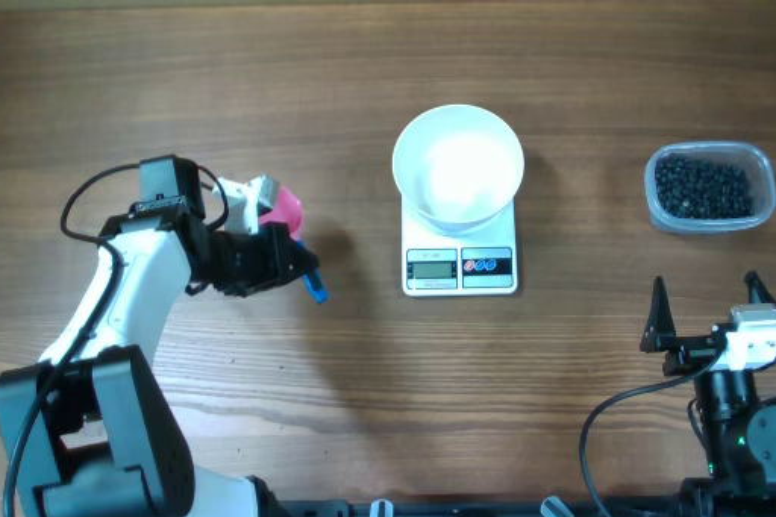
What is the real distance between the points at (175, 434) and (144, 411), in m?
0.048
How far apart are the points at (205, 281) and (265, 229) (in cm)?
8.8
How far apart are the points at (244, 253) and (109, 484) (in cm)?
34.2
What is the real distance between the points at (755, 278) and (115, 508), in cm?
62.6
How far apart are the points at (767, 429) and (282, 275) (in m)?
0.497
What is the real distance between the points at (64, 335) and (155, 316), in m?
0.072
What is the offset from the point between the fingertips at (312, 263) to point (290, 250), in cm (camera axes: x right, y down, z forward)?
-2.1, -1.4, -3.3
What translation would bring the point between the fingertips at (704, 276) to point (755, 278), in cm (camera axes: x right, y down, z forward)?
4.9, 0.2, -1.4
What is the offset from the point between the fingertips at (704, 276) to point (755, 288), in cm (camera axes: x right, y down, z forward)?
4.9, 1.3, -1.5
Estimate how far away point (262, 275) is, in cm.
76.7
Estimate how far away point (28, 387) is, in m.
0.432
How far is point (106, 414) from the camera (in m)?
0.435
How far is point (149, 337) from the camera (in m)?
0.519
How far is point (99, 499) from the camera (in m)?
0.441
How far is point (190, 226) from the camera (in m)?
0.633
